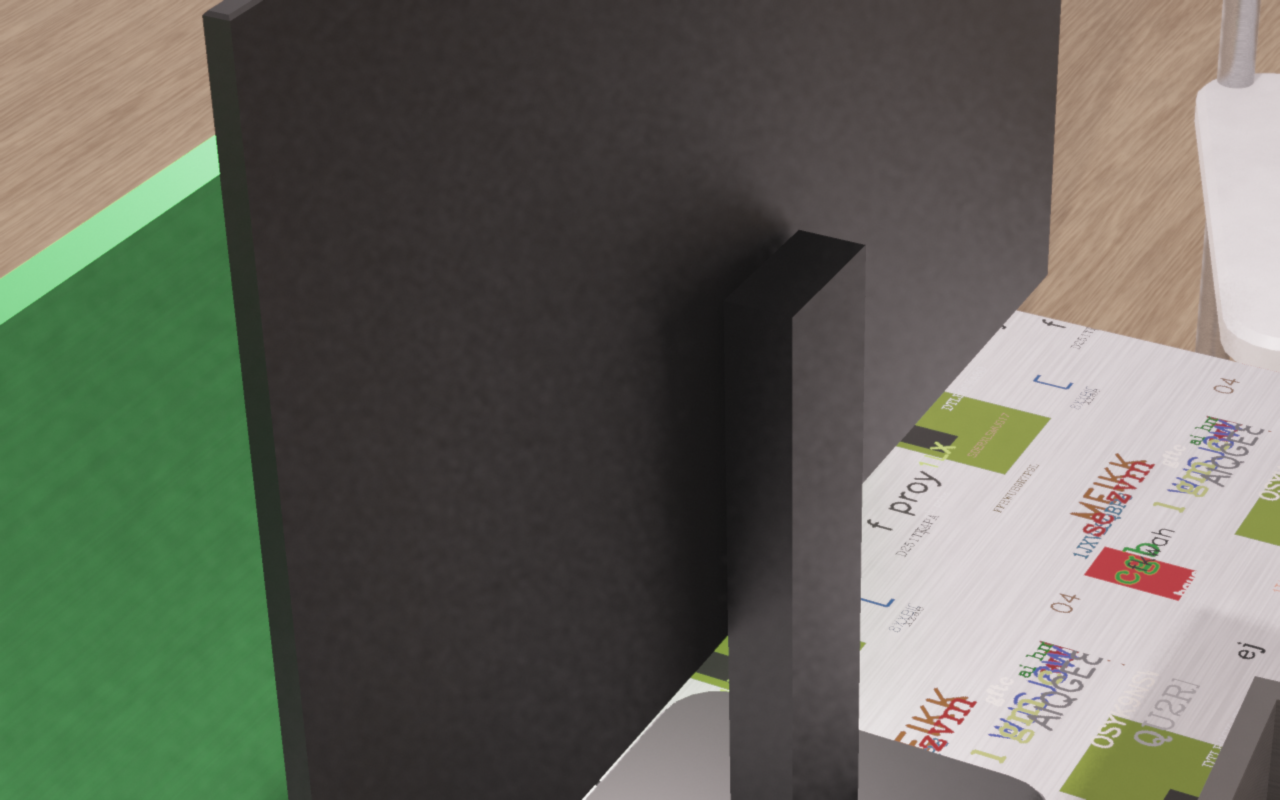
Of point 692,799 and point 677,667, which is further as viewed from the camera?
point 692,799

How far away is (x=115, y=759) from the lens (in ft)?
3.558

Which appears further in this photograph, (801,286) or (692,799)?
(692,799)

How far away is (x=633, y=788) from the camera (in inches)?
46.73

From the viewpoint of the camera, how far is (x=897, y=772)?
1191 mm

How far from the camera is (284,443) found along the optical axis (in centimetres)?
75.7

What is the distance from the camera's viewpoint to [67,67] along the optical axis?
11.347ft

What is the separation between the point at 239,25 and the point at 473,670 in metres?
0.250

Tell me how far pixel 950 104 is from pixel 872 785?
0.895ft

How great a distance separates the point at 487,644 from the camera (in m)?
0.882

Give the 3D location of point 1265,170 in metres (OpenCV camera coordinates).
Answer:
(0.448, -0.164, 2.144)

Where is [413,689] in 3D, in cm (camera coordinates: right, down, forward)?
(-6.4, 8.2, 84.8)

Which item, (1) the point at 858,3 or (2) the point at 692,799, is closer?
(1) the point at 858,3

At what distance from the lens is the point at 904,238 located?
1104 mm

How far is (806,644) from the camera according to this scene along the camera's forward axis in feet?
3.405

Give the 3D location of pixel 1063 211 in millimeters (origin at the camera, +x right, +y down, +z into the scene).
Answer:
(437, -194, 3087)

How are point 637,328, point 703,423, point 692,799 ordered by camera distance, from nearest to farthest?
point 637,328 → point 703,423 → point 692,799

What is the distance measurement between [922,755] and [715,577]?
21.5cm

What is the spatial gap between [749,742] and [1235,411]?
46.8cm

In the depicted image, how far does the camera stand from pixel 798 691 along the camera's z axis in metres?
1.041

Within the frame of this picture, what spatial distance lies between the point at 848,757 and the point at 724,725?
12.6 cm

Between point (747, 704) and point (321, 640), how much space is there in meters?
0.285

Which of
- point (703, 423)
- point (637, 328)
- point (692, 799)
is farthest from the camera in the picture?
point (692, 799)
